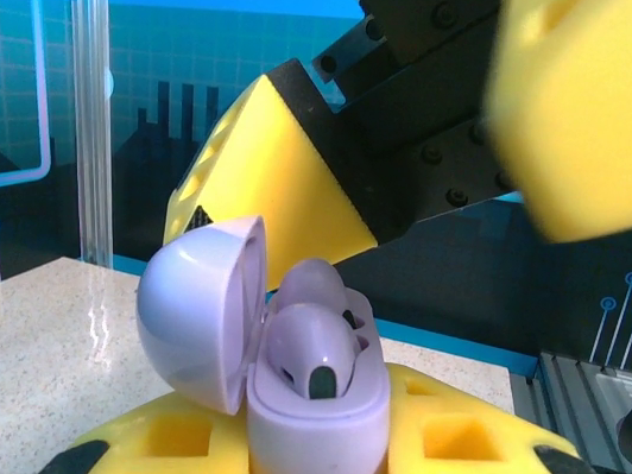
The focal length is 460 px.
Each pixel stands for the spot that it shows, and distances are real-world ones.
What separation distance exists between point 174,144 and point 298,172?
65.9 centimetres

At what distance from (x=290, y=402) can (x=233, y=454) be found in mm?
15

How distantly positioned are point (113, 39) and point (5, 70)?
0.548ft

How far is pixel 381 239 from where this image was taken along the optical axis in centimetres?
13.8

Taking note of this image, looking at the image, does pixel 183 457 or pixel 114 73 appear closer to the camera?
pixel 183 457

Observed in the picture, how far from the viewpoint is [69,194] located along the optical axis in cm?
75.2

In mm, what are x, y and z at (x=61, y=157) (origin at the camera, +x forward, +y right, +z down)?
(722, -404, -126)

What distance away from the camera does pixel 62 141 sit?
718 mm

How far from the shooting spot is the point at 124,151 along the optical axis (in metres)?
0.761

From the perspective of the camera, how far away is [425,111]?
13.0 centimetres

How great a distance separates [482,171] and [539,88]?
0.313 ft

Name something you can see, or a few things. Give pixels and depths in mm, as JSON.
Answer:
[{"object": "case lid", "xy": [194, 320], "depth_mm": 58}, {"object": "lilac charging case", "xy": [318, 415], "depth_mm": 56}]

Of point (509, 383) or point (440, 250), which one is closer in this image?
point (509, 383)

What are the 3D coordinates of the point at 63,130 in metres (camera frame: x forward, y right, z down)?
(0.716, -0.398, -0.168)

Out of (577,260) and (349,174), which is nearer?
(349,174)

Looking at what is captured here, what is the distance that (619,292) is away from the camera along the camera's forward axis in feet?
1.912

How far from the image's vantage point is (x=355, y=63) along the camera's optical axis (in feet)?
0.471

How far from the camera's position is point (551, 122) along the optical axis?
0.125ft
